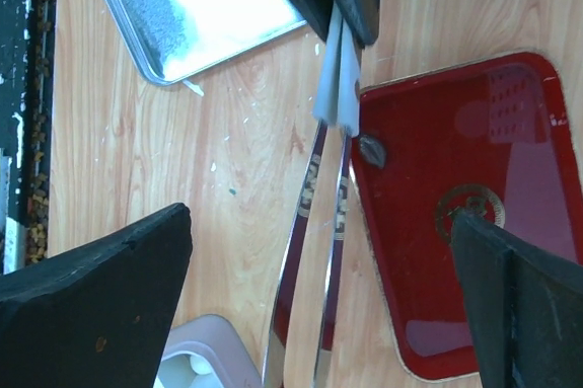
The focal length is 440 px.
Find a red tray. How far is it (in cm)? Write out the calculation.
Pixel: (468, 122)
Edges: (372, 241), (581, 192)
Span in the image = √((581 − 372)² + (241 − 192)²) = 215 px
Actual span ≈ 16.9 cm
Distance = focal length × actual span / span in the image = 440 × 16.9 / 215 = 34.6 cm
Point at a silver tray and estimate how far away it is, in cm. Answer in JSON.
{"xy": [197, 7], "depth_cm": 33.9}
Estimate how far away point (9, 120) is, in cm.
35.7
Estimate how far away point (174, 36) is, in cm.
34.2
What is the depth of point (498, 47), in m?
0.335
